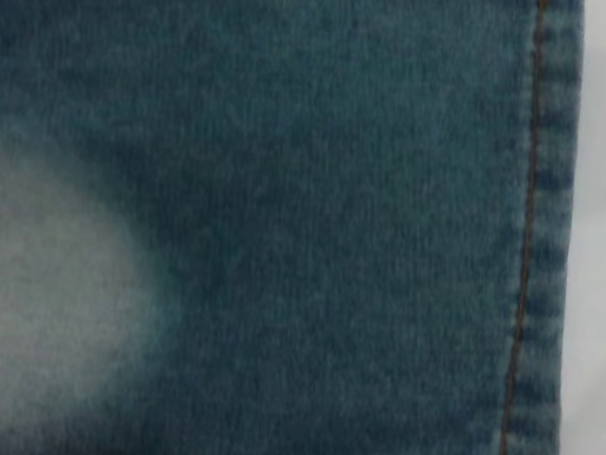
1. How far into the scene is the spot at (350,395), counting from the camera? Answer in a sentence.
In camera coordinates, the spot at (350,395) has a depth of 23 cm.
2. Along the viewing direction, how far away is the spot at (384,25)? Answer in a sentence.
The photo places the spot at (384,25) at a depth of 24 cm.
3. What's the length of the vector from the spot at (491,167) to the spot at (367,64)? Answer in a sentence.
The straight-line distance between the spot at (491,167) and the spot at (367,64) is 5 cm.
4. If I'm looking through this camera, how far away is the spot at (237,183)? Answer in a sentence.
Along the camera's viewing axis, the spot at (237,183) is 24 cm out.
